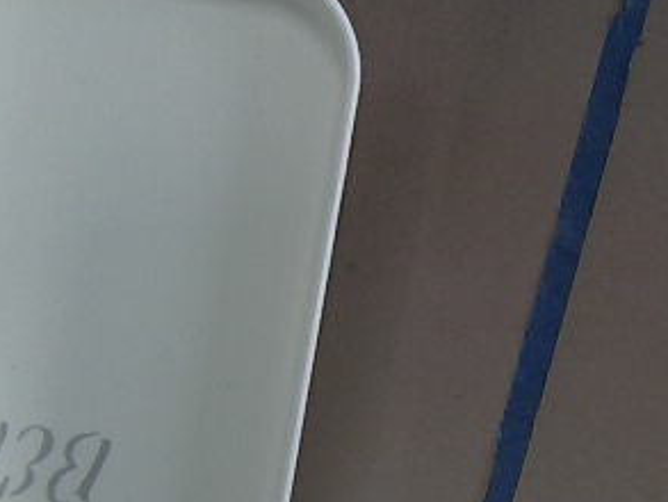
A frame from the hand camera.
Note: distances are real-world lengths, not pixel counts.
(1) How much is the distance from point (518, 281) to point (587, 227)? Roughly is fine.
Solution: Close to 3 centimeters.
(2) From where this photo was taken, how far away is point (329, 448)? Roughly is fine.
Solution: 33 centimeters or so.
(3) Estimate how far from the lens point (518, 281) is. Roughly is fine.
Solution: Point (518, 281) sits about 32 centimeters away.
(4) I'd like the distance from the camera to point (226, 329). Roughly is fine.
Solution: I'd estimate 33 centimeters.
